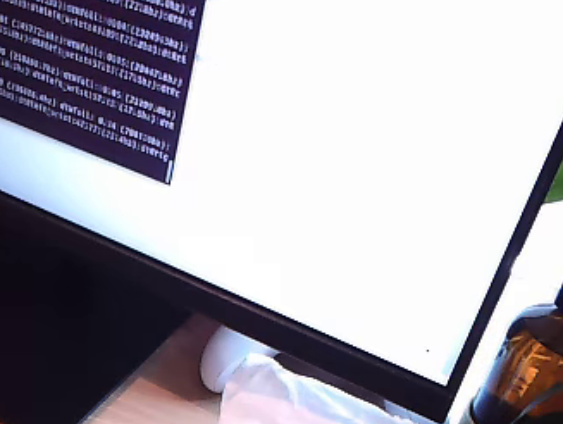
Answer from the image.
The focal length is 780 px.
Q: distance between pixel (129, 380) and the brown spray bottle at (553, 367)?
Just about 10.0 in.
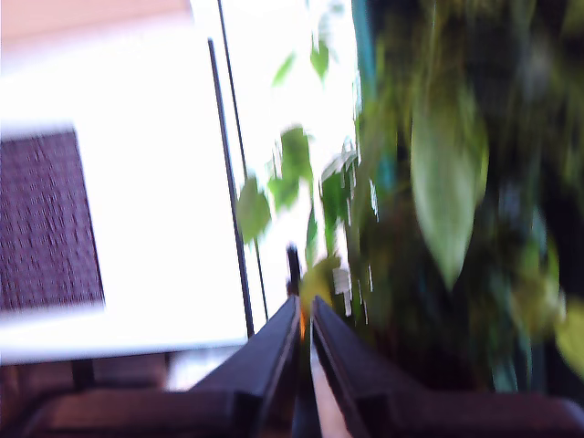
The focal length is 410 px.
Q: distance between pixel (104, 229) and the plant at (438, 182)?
Just about 14.4 in.
